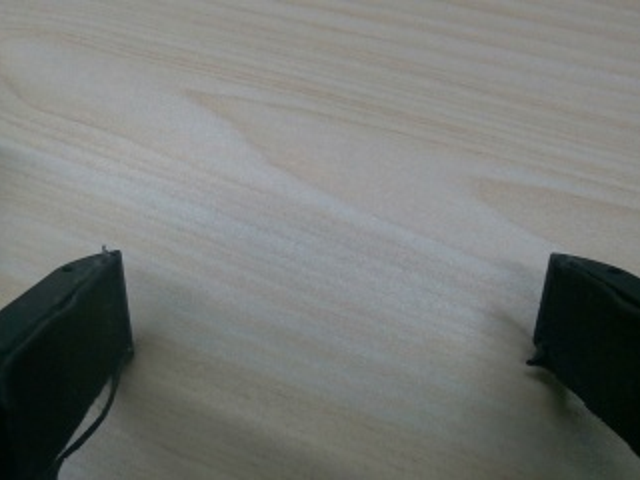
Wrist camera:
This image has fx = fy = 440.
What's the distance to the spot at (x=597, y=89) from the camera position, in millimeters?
144 millimeters
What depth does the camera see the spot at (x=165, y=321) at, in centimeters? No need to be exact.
10 centimeters
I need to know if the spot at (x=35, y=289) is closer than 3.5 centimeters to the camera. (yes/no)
no
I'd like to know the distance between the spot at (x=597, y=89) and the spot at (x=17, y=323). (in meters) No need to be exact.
0.17 meters
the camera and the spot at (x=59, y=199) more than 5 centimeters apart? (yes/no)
yes
